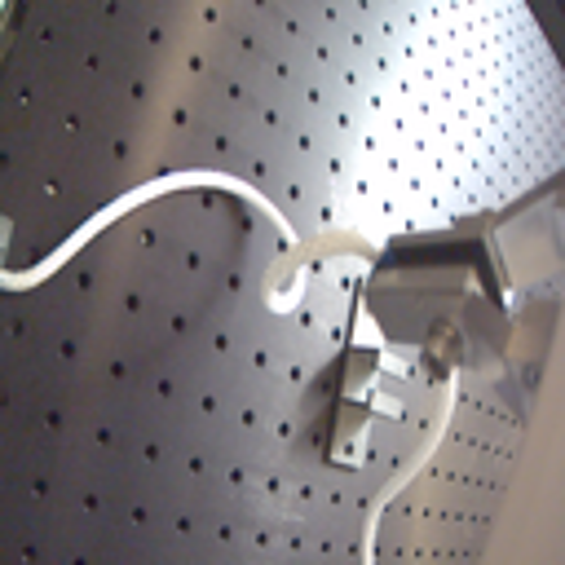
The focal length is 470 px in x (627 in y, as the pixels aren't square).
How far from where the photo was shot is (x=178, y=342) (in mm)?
225

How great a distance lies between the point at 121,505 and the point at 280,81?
7.65 inches

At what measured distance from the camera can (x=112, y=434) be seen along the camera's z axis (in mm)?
204

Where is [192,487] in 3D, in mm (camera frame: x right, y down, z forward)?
(-49, 78, 227)

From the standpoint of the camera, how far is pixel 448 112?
35.9 centimetres

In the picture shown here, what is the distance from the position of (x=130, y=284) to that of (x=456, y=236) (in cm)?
15.2

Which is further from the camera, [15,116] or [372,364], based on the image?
[372,364]

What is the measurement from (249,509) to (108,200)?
5.69 inches

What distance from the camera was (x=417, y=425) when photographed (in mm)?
329

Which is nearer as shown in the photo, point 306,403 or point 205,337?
point 205,337

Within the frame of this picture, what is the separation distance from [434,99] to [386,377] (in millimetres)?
172

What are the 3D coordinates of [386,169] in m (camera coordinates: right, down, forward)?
(0.069, -0.060, 0.312)

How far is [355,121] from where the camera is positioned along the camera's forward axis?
0.971 feet

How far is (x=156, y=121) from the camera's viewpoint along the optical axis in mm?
218

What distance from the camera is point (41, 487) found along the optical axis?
198mm

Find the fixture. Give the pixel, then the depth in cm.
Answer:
(359, 408), 26.7 cm

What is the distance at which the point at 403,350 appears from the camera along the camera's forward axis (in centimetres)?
32.1

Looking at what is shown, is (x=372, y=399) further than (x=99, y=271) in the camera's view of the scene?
Yes
